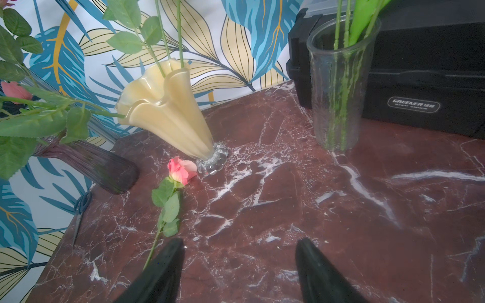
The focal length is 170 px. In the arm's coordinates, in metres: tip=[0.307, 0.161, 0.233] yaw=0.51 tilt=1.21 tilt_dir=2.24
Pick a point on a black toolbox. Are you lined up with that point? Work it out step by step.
Black toolbox: pixel (427, 84)
Spot straight below the gripper: (297, 284)
Error right in the image: about 0.234 m
Error up in the image: about 0.196 m
Image right, in the arm's axes = (cos(yaw), sin(yaw)) = (cos(0.51), sin(0.51)) = (0.873, 0.488)
Image up, in the arm's axes = (-sin(yaw), cos(yaw)) = (-0.488, 0.873)
Move = error right * image right + error up * image up = 0.234 * (0.873, 0.488) + 0.196 * (-0.488, 0.873) = (0.109, 0.285) m
Target = tip + move = (0.307, 0.161) + (0.109, 0.285) = (0.416, 0.446) m
Distance to move = sqrt(0.109^2 + 0.285^2) = 0.305 m
Lined up (within 0.02 m)? 0.305 >= 0.02, so no
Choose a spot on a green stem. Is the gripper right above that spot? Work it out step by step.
Green stem: pixel (159, 231)
Spot straight below the gripper: (297, 284)
Error right in the image: about -0.282 m
Error up in the image: about 0.096 m
Image right, in the arm's axes = (cos(yaw), sin(yaw)) = (cos(0.51), sin(0.51)) = (0.873, 0.488)
Image up, in the arm's axes = (-sin(yaw), cos(yaw)) = (-0.488, 0.873)
Move = error right * image right + error up * image up = -0.282 * (0.873, 0.488) + 0.096 * (-0.488, 0.873) = (-0.293, -0.054) m
Target = tip + move = (0.307, 0.161) + (-0.293, -0.054) = (0.014, 0.107) m
Distance to move = sqrt((-0.293)^2 + (-0.054)^2) = 0.298 m
Lined up (within 0.02 m)? 0.298 >= 0.02, so no
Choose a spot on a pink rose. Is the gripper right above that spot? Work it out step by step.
Pink rose: pixel (182, 168)
Spot straight below the gripper: (297, 284)
Error right in the image: about -0.215 m
Error up in the image: about 0.211 m
Image right, in the arm's axes = (cos(yaw), sin(yaw)) = (cos(0.51), sin(0.51)) = (0.873, 0.488)
Image up, in the arm's axes = (-sin(yaw), cos(yaw)) = (-0.488, 0.873)
Move = error right * image right + error up * image up = -0.215 * (0.873, 0.488) + 0.211 * (-0.488, 0.873) = (-0.291, 0.079) m
Target = tip + move = (0.307, 0.161) + (-0.291, 0.079) = (0.016, 0.240) m
Distance to move = sqrt((-0.291)^2 + 0.079^2) = 0.302 m
Lined up (within 0.02 m)? 0.302 >= 0.02, so no
